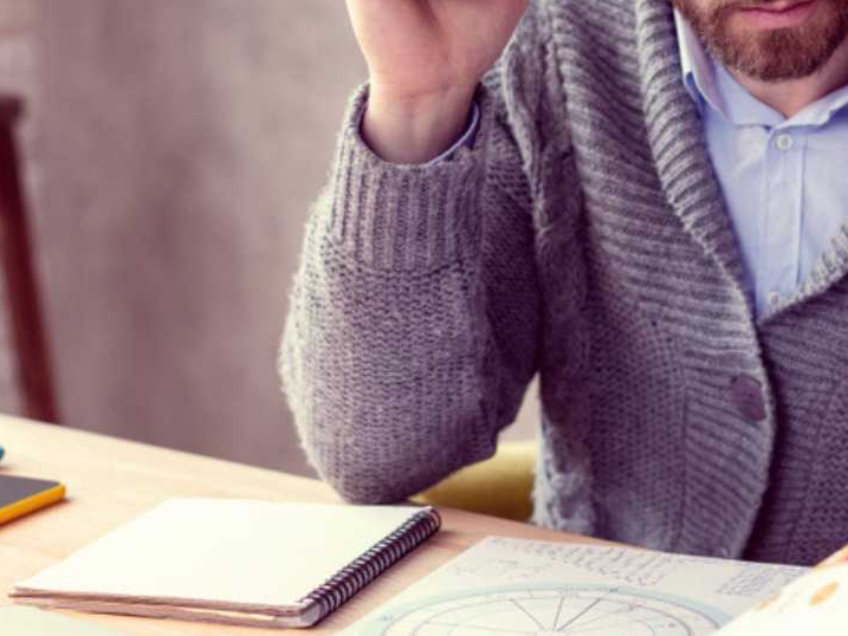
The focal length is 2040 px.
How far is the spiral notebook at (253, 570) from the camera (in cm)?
110.5
